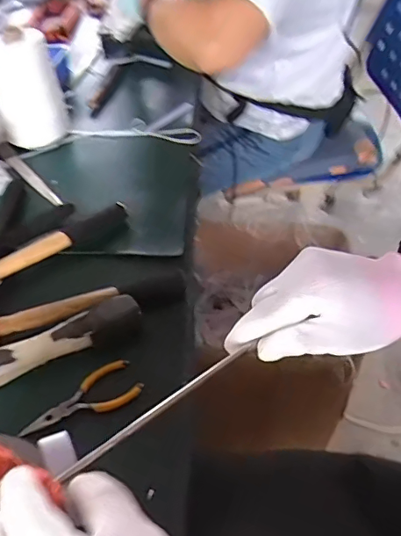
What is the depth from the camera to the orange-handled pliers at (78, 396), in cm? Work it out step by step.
Opposite edges: (18, 435), (143, 384)
Real size across the view ≈ 13.3 cm
Size in the image = √((143 - 18)² + (435 - 384)²) = 135 px
Focal length ≈ 490 px
Distance from the camera = focal length · real size / size in the image = 490 · 13.3 / 135 = 48.3 cm
